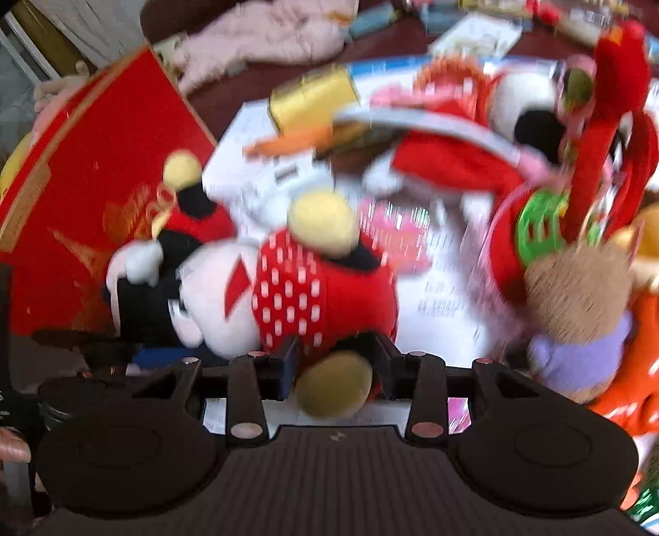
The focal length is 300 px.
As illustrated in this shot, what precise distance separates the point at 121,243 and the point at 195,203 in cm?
13.6

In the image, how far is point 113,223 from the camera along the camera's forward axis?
0.936ft

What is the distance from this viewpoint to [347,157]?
0.276m

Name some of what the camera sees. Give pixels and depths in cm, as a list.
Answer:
- brown bear (577, 305): 11.5 cm

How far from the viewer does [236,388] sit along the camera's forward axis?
0.243 feet

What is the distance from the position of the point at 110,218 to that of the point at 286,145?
8.69 inches

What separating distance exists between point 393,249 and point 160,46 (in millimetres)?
1090

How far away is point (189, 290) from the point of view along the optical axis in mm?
183

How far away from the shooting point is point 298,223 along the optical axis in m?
0.156

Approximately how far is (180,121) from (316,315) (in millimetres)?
371

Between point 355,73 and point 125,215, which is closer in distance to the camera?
point 125,215

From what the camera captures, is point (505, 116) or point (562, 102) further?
point (505, 116)

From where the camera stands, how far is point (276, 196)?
0.286 metres

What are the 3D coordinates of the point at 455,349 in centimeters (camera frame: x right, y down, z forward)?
(8.5, 6.0, 20.8)

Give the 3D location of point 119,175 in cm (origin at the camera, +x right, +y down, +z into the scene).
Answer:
(-25.7, -10.8, 28.2)

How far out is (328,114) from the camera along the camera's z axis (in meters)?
0.316

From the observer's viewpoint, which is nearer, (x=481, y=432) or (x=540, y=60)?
(x=481, y=432)

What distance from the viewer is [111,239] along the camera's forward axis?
0.285 metres
